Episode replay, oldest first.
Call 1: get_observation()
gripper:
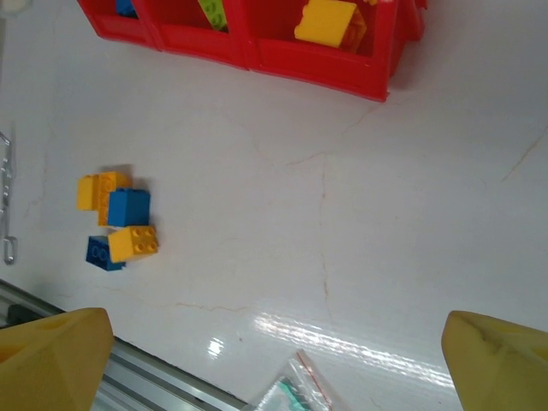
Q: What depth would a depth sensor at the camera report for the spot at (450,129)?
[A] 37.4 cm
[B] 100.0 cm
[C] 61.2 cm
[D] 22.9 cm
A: [D]
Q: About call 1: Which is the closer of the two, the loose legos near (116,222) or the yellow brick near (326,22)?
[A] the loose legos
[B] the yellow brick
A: [B]
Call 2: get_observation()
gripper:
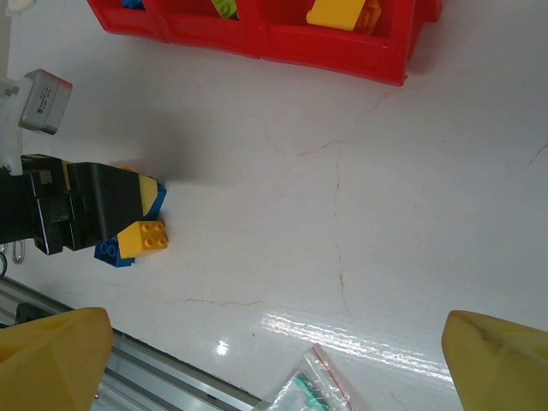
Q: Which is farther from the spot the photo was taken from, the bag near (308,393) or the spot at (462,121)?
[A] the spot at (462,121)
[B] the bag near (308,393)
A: [B]
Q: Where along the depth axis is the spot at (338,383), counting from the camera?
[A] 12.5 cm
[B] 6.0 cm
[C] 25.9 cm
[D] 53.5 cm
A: [C]
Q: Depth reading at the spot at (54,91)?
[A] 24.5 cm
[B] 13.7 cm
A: [A]
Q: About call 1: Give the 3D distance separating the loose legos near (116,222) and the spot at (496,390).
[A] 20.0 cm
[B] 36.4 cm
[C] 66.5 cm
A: [B]
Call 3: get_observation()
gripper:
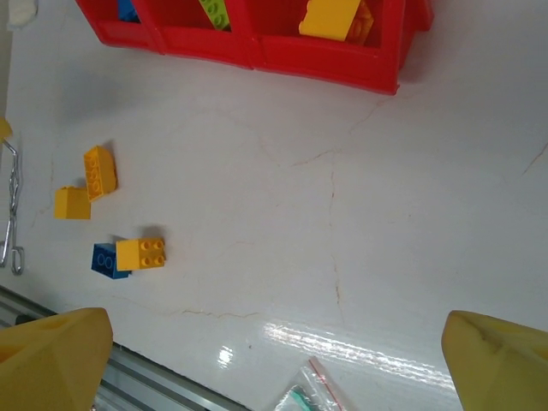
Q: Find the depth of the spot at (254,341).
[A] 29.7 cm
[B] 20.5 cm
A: [A]
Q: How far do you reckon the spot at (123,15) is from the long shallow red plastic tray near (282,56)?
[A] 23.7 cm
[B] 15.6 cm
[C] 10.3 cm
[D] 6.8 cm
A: [A]
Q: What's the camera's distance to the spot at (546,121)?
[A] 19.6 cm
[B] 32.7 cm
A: [A]
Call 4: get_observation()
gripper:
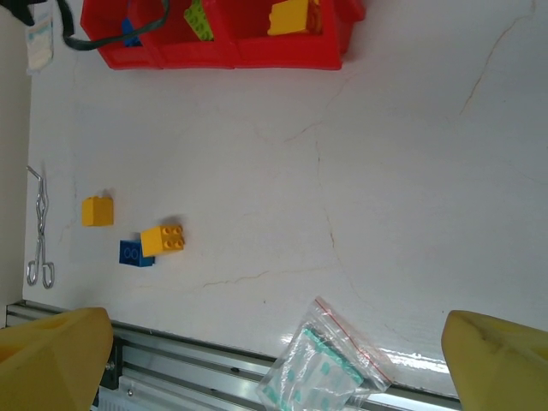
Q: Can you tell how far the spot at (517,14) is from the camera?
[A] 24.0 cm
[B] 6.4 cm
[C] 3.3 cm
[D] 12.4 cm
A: [A]
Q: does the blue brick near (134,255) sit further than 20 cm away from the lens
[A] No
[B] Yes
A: [B]
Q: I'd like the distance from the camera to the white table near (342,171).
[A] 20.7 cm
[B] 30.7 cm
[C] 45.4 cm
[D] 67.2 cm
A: [B]
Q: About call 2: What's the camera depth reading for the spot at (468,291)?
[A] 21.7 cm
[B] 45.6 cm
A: [A]
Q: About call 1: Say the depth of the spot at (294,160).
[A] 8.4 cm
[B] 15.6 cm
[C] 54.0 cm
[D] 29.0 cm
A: [D]
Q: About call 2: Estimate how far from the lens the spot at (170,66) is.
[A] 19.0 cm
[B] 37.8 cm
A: [B]
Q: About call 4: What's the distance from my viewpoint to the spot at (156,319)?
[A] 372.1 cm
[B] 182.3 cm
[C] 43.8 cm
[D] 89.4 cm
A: [C]
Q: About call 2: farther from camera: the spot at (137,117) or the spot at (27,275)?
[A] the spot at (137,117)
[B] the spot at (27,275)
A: [B]
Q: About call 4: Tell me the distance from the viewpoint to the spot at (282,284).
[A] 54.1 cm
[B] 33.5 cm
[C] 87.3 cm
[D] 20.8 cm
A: [B]
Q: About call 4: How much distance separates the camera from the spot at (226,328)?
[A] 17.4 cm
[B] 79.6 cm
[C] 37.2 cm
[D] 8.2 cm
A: [C]
